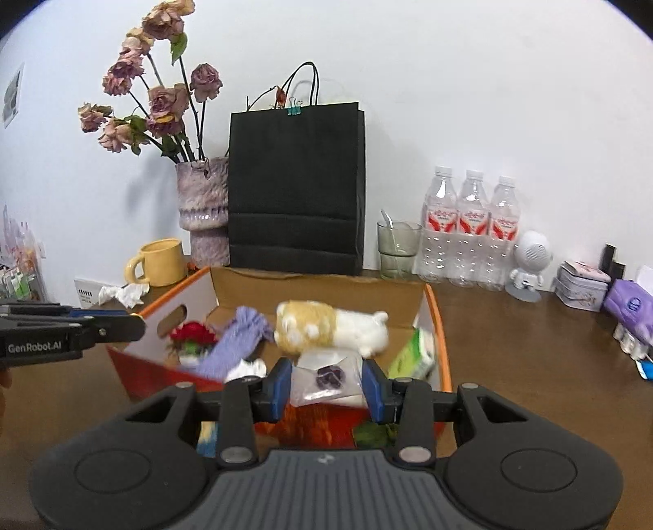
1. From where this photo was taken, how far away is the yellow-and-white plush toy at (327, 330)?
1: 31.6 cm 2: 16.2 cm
1
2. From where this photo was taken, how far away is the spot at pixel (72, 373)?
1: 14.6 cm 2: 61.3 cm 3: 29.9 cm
3
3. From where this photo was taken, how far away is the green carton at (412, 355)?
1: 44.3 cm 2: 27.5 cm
2
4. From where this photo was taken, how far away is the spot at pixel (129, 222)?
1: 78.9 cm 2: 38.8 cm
1
